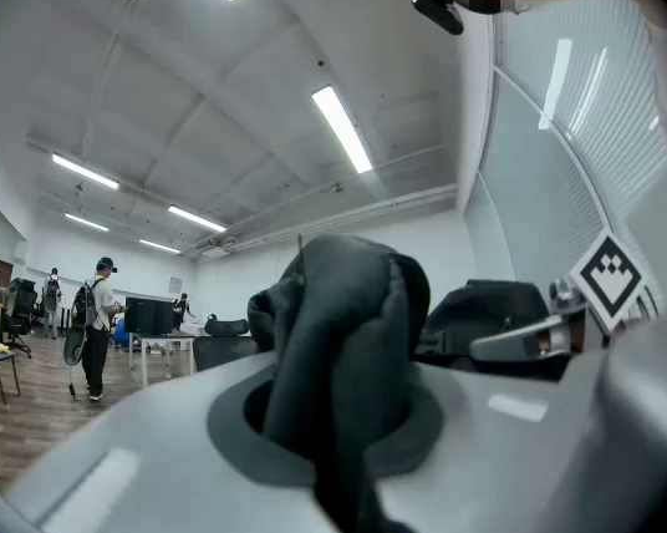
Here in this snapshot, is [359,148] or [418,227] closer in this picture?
[359,148]

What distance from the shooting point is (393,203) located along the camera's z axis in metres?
2.797

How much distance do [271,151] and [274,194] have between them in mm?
1394

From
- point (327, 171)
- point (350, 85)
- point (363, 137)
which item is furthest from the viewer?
point (327, 171)

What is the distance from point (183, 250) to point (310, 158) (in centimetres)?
497.4

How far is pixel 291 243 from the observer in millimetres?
4283

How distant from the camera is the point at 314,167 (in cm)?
332.8

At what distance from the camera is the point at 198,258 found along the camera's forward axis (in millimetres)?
6103

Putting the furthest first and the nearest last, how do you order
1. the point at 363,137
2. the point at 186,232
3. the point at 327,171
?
the point at 186,232
the point at 327,171
the point at 363,137

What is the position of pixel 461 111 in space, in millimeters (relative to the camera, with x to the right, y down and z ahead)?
(1393, -1574, 1408)

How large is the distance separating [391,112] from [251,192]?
3.214 m

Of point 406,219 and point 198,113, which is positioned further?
point 406,219

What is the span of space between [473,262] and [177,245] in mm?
7533

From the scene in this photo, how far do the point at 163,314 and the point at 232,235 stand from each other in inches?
120.07

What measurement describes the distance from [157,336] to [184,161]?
117.52 inches

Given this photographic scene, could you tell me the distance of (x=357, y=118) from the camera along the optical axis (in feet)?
7.510

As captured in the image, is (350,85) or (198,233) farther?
(198,233)

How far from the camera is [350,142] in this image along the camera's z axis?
1.792 metres

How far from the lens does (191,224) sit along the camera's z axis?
429.7 centimetres

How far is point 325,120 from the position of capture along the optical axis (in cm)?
234.1

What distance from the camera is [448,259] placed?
2805 mm

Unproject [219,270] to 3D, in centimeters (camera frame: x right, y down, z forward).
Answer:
(-358.3, 18.7, 530.3)

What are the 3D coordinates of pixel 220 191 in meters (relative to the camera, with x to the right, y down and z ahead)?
(-2.328, -1.555, 3.293)
